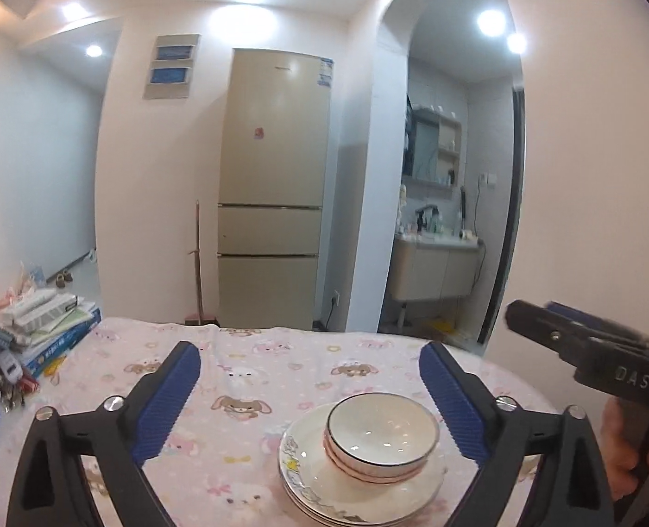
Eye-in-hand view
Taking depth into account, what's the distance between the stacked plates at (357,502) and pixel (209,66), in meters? About 2.114 m apart.
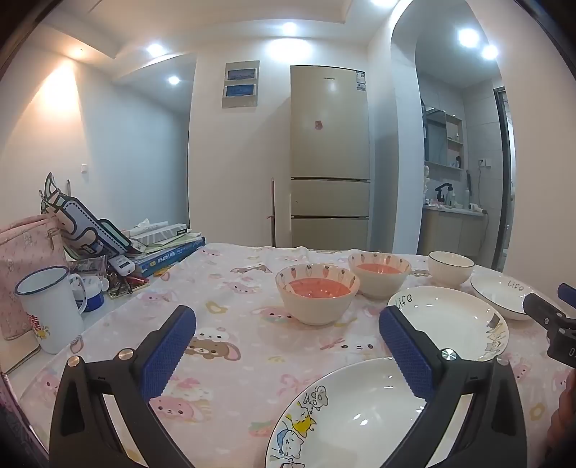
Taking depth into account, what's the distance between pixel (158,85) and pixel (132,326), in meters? About 3.313 m apart.
